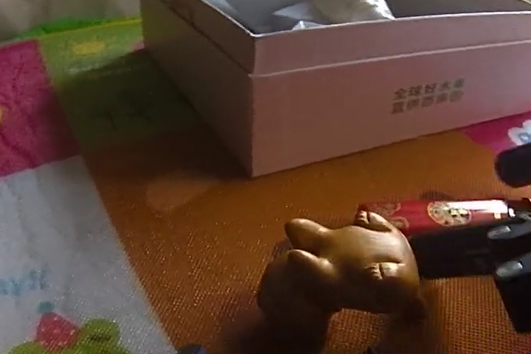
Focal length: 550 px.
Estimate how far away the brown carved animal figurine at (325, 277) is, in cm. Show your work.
Actual size: about 4.9 cm
Edge pixels: (256, 297), (413, 252)
Size in pixels = sqrt((413 - 256)^2 + (297 - 252)^2) = 163 px
Distance = focal length * actual size / size in pixels = 550 * 4.9 / 163 = 16.5 cm
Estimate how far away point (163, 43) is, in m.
0.33
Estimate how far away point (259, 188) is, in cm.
24.5
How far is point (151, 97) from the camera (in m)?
0.32
